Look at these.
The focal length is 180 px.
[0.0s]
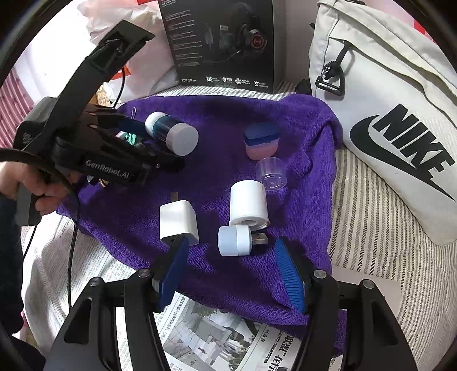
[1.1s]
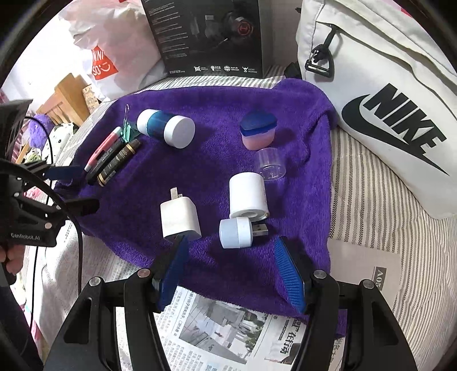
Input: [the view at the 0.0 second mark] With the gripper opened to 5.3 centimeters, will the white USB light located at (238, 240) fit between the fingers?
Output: Yep.
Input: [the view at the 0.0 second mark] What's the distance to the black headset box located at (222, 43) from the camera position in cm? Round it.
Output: The picture puts the black headset box located at (222, 43) at a depth of 21 centimeters.
